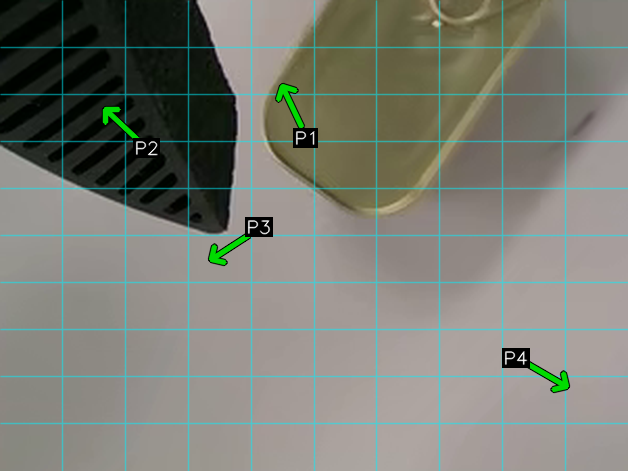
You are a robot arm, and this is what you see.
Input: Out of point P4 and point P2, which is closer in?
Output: Point P2.
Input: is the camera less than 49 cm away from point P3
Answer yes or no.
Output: Yes.
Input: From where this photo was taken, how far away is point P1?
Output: 26.6 cm.
